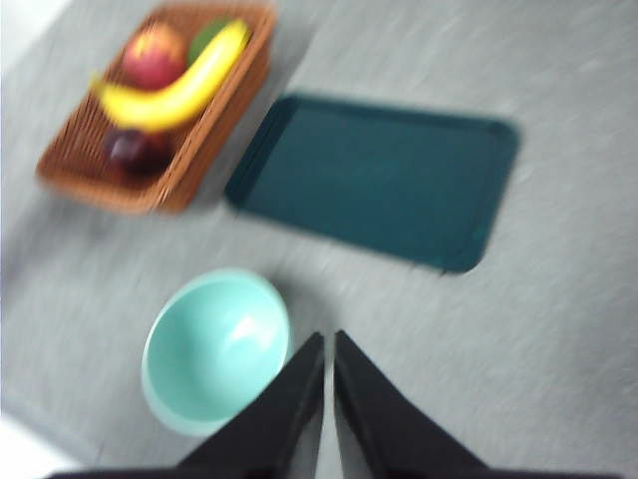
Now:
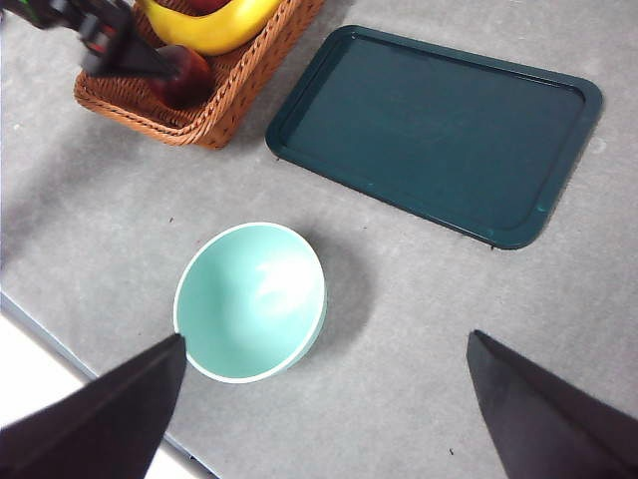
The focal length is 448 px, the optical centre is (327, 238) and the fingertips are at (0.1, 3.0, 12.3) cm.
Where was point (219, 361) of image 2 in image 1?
[193, 411]
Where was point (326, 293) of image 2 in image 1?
[292, 336]
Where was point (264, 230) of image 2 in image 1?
[228, 282]
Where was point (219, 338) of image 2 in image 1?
[191, 390]
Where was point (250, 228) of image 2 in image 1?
[214, 282]
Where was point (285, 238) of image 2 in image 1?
[248, 287]
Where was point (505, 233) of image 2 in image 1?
[451, 259]
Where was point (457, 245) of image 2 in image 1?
[410, 276]
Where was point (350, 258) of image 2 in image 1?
[313, 299]
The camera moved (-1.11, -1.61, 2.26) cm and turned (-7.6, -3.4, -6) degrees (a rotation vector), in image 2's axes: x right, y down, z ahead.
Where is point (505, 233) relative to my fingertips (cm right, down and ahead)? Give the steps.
Same point in image 1: (451, 259)
Lens distortion: small
Without the rotation = (451, 259) rotated by (7.6, 3.4, 6) degrees = (480, 214)
Shift in x = 480 - 505 = -25 px
Pixels from centre = 480 - 327 = 153 px
Depth = (focal length * move right - pixels from centre * move ahead) / shift = (448 * (-1.11) - 153 * 2.26) / (-25) = (-497.28 - 345.78) / (-25) = -843.06 / (-25) = 33.7 cm
Right of the camera = (x - centre x) * depth / focal length = (505 - 327) * 33.7 / 448 = 13.4 cm
Down from the camera = (y - centre y) * depth / focal length = (233 - 238) * 33.7 / 448 = -0.4 cm
From the fingertips = (right, down, depth) - fingertips = (13.4, -0.4, 33.7) - (0.1, 3.0, 12.3) = (13.3, -3.4, 21.4) cm
Between the fingers? no
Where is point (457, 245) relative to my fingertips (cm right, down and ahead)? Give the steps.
Same point in image 1: (410, 276)
Lens distortion: small
Without the rotation = (410, 276) rotated by (7.6, 3.4, 6) degrees = (436, 227)
Shift in x = 436 - 457 = -21 px
Pixels from centre = 436 - 327 = 109 px
Depth = (focal length * move right - pixels from centre * move ahead) / shift = (448 * (-1.11) - 109 * 2.26) / (-21) = (-497.28 - 246.34) / (-21) = -743.62 / (-21) = 35.4 cm
Right of the camera = (x - centre x) * depth / focal length = (457 - 327) * 35.4 / 448 = 10.3 cm
Down from the camera = (y - centre y) * depth / focal length = (245 - 238) * 35.4 / 448 = 0.6 cm
From the fingertips = (right, down, depth) - fingertips = (10.3, 0.6, 35.4) - (0.1, 3.0, 12.3) = (10.2, -2.4, 23.1) cm
Between the fingers? no
